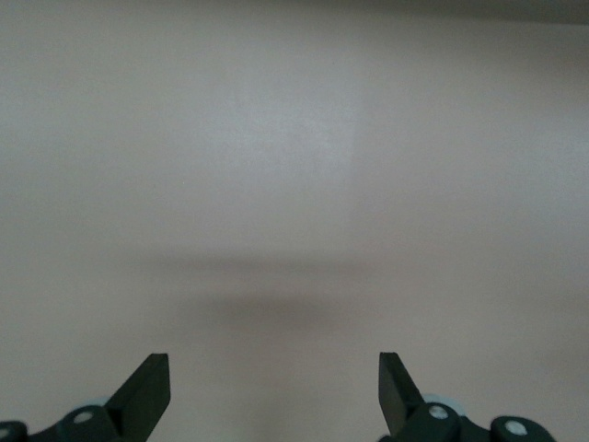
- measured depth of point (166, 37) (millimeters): 559
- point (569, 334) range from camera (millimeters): 653
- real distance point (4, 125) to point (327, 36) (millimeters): 531
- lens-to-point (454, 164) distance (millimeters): 608
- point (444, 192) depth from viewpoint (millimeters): 612
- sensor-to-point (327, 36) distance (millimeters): 575
